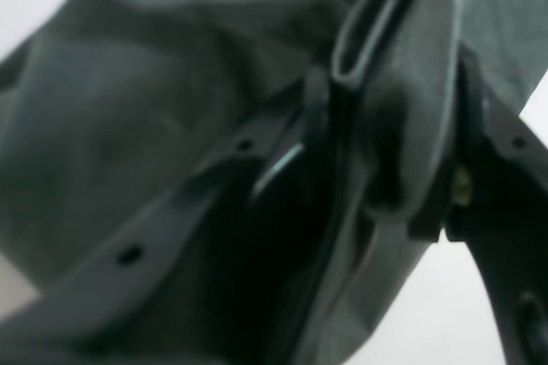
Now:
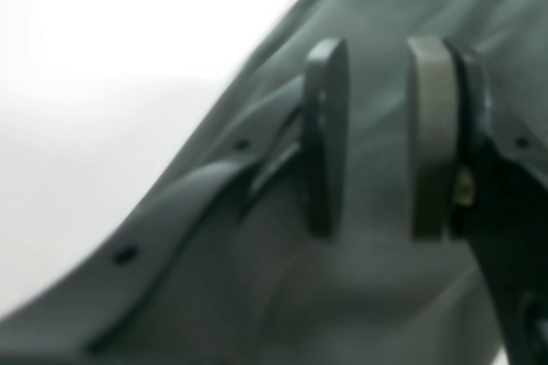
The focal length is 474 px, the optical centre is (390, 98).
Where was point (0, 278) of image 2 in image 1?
out of view
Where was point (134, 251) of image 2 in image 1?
on the gripper
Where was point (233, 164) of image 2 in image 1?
on the gripper
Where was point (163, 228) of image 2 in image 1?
on the gripper
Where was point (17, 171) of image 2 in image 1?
out of view
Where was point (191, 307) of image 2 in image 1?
on the gripper
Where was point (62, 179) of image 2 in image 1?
out of view
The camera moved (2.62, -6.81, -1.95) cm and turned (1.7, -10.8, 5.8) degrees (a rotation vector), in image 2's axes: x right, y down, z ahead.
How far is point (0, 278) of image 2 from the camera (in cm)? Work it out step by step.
Same point in image 1: out of view, so can't triangulate
Estimated depth ~ 20.2 cm
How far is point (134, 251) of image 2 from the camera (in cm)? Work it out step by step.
Same point in image 1: it moves with the camera, so can't triangulate
Estimated depth ~ 6.1 cm
